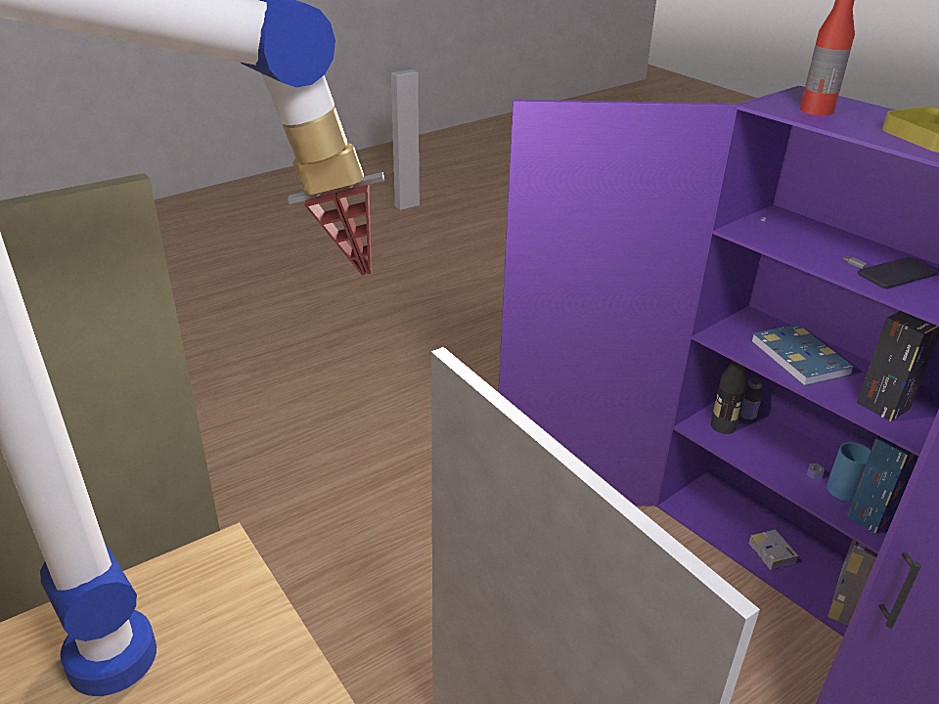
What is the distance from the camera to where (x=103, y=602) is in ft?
2.619

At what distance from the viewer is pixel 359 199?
370.8cm

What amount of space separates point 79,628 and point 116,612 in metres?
0.035

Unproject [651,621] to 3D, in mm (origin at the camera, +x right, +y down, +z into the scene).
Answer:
(198, 292, 896)

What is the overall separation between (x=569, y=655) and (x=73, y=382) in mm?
713

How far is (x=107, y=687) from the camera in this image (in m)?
0.844

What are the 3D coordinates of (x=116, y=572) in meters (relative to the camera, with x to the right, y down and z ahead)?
(-0.348, 0.218, 0.815)

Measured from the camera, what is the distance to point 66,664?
845mm

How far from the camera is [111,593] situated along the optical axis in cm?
79.9

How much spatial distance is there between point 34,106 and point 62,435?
298.4cm

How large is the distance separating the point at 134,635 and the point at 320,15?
0.653 metres

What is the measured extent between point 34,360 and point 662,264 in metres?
1.311

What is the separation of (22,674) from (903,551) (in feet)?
3.824

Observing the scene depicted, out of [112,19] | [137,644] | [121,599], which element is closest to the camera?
[112,19]

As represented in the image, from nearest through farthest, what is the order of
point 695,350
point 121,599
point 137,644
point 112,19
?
point 112,19 → point 121,599 → point 137,644 → point 695,350

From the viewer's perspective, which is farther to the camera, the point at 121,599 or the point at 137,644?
the point at 137,644

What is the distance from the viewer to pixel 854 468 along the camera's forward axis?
5.618 ft

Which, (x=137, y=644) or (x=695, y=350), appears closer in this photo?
(x=137, y=644)

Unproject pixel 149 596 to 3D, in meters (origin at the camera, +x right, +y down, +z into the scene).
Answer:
(-0.373, 0.285, 0.961)

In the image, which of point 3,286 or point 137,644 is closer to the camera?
point 3,286

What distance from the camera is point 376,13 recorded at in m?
3.976

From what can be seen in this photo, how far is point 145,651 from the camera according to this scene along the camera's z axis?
0.863 metres

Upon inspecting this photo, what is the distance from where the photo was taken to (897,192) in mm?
1586
